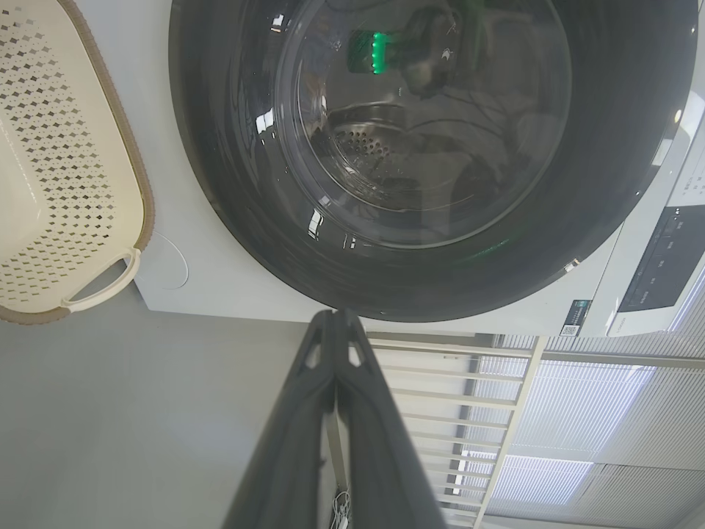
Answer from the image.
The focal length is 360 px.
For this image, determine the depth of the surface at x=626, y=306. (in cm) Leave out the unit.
43.3
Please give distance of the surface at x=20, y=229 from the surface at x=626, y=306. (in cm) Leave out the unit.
72.0
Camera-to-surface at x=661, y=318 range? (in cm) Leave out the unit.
44.5
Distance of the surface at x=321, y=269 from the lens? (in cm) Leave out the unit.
42.0
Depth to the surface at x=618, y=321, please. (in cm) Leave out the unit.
44.7
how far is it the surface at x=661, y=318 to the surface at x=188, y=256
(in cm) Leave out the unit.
61.8
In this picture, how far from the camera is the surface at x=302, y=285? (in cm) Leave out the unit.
42.4
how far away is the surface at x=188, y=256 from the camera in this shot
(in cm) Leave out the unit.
48.6
